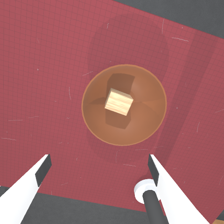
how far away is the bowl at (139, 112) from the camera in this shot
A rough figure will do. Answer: 13 inches.
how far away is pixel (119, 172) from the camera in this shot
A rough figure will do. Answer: 16 inches.
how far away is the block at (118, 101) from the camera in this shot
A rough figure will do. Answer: 11 inches.
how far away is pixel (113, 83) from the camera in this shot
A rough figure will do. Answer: 12 inches.
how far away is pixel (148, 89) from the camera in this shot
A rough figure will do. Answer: 12 inches.
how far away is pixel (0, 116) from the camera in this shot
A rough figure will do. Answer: 13 inches.
